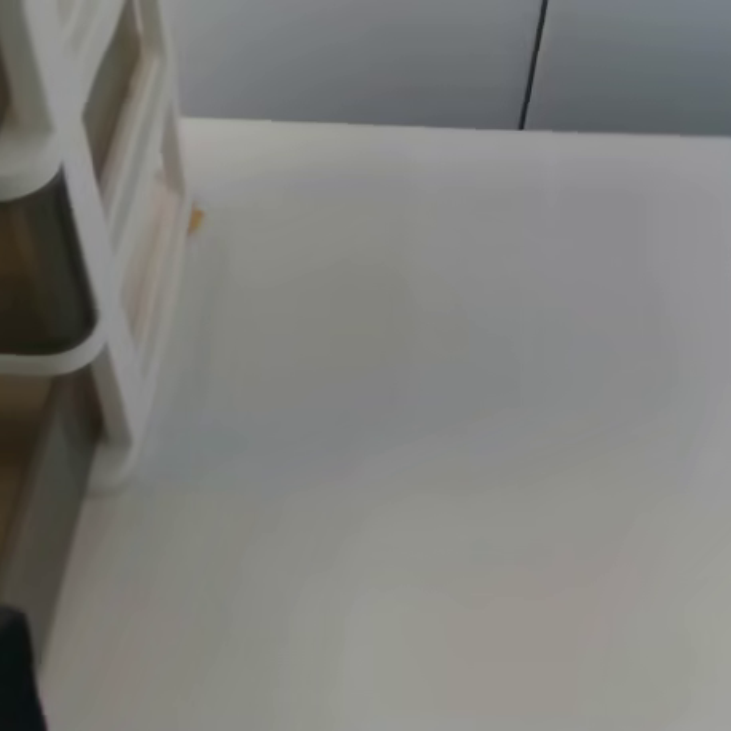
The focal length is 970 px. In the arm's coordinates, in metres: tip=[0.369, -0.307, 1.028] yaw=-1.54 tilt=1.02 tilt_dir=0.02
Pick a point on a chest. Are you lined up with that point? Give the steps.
Chest: pixel (102, 240)
Going straight down, the gripper lands: below the image
Offset right in the image ≈ -0.097 m
Offset up in the image ≈ 0.225 m
Image right, in the arm's axes = (cos(yaw), sin(yaw)) = (cos(-1.54), sin(-1.54)) = (0.031, -1.000)
Image up, in the arm's axes = (-sin(yaw), cos(yaw)) = (1.000, 0.031)
Move = offset right · image right + offset up · image up = -0.097 · (0.031, -1.000) + 0.225 · (1.000, 0.031) = (0.222, 0.104) m
New position = tip + move = (0.369, -0.307) + (0.222, 0.104) = (0.591, -0.203) m
Distance to move = √(0.222² + 0.104²) = 0.245 m
Lined up (within 0.02 m)? 0.245 ≥ 0.02, so no
